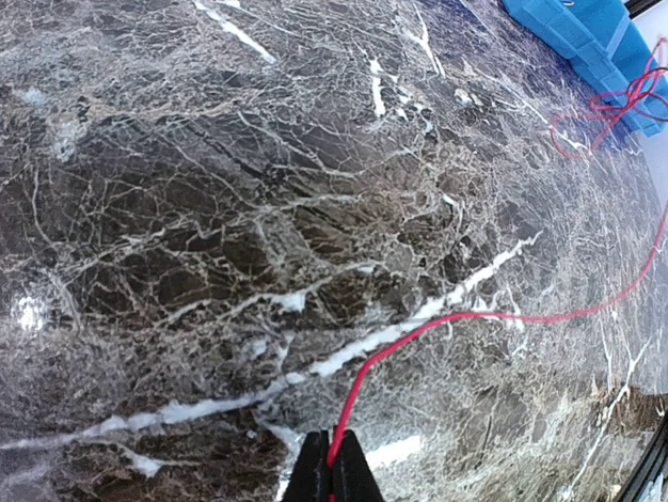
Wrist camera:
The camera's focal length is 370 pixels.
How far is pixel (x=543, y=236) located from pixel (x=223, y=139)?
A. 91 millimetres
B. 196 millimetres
B.

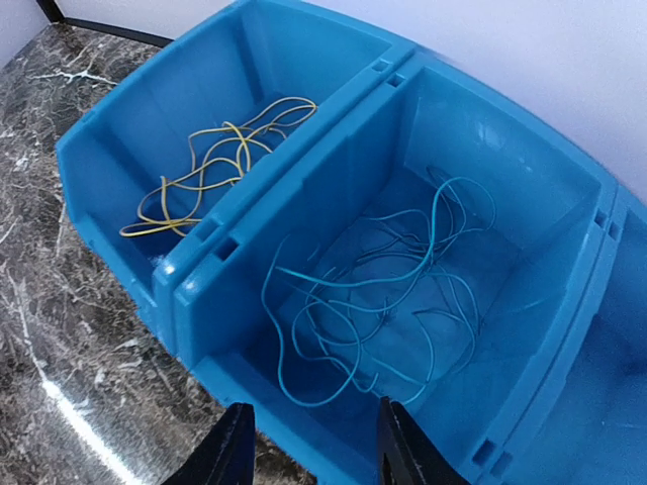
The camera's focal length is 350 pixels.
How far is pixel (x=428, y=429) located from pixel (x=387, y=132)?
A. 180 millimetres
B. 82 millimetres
A.

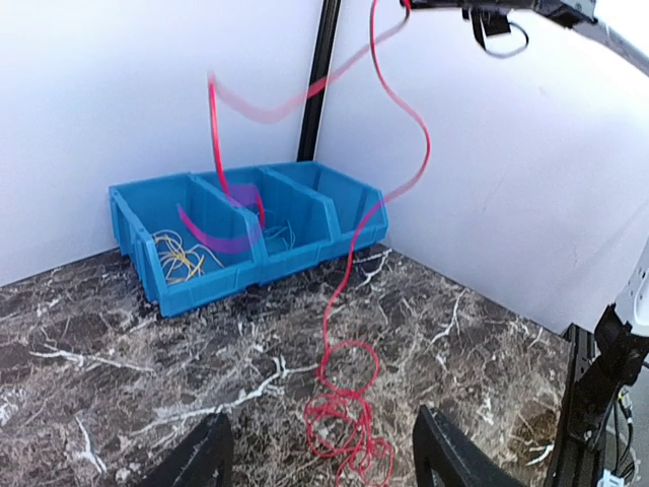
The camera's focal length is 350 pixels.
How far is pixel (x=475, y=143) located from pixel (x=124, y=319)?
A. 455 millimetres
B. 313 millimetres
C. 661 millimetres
C.

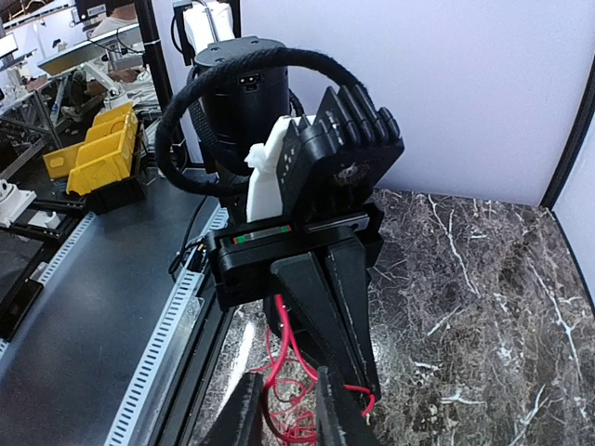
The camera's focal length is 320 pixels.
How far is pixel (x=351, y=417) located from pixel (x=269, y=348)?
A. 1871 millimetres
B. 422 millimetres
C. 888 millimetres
B.

